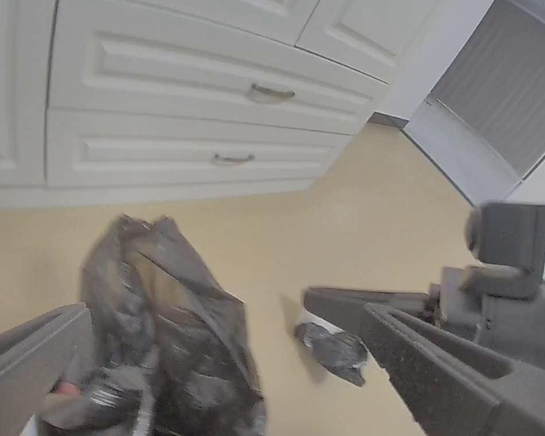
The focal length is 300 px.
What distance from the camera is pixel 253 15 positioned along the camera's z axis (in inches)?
15.67

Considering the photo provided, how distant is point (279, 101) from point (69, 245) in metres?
0.524

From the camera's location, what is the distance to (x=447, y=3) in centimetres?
58.6

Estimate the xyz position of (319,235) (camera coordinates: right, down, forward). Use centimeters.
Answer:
(14.7, 5.5, 93.3)

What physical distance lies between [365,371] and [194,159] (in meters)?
0.646

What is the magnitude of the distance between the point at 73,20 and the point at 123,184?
359mm

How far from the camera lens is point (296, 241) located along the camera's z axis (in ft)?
2.837

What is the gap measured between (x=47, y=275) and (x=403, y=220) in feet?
4.292

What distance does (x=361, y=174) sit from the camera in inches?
54.22

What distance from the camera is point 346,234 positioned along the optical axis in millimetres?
1010

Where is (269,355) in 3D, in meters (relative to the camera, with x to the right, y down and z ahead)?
(0.000, 0.285, 0.602)

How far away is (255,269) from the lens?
72.5 centimetres

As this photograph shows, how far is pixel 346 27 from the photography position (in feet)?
1.680

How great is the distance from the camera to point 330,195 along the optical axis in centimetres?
112.1

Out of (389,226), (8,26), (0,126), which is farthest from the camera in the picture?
(389,226)

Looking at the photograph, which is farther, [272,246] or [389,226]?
[389,226]

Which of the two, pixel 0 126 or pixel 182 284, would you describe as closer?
pixel 182 284

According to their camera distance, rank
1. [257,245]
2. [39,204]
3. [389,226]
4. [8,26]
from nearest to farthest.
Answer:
1. [8,26]
2. [39,204]
3. [257,245]
4. [389,226]

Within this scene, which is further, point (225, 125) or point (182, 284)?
point (225, 125)

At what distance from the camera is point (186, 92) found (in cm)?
46.0

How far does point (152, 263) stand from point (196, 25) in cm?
34.6

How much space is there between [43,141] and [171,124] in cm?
23.0

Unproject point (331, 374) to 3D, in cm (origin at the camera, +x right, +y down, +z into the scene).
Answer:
(13.7, 35.2, 64.3)
